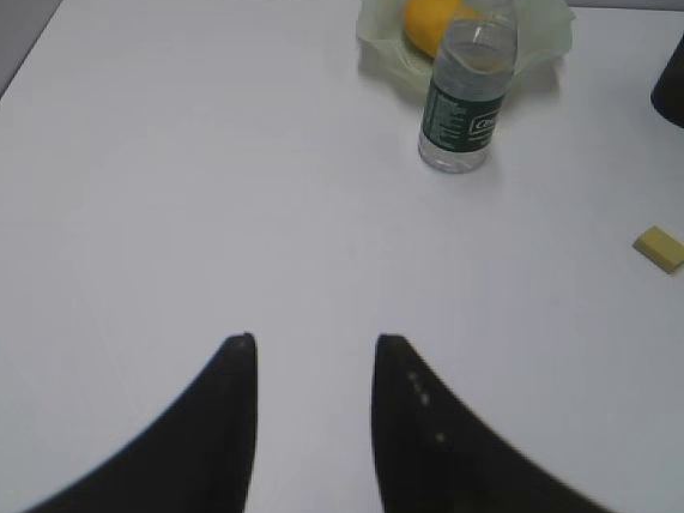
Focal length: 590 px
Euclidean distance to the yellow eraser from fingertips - 411 millimetres.
